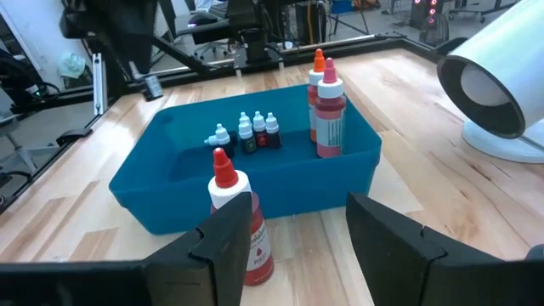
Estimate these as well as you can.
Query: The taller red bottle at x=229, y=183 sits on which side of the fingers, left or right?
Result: left
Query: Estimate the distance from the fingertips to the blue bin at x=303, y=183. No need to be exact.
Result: ~14 cm
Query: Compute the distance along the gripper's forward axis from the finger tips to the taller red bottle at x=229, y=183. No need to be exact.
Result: ~6 cm
